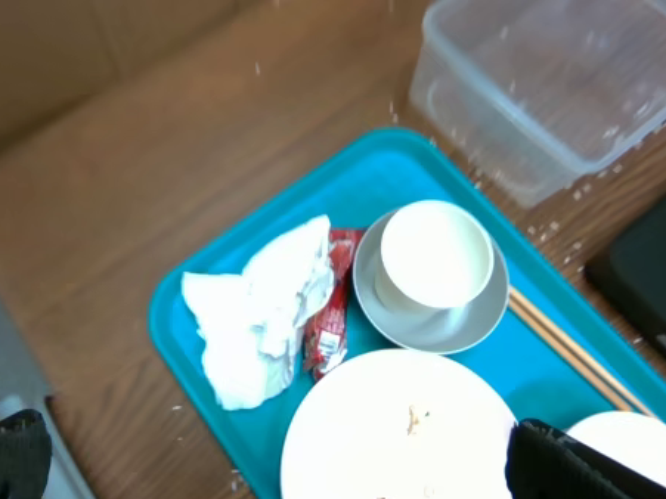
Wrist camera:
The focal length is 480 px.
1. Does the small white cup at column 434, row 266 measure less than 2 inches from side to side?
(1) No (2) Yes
1
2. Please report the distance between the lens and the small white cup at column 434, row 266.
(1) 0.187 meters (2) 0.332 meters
2
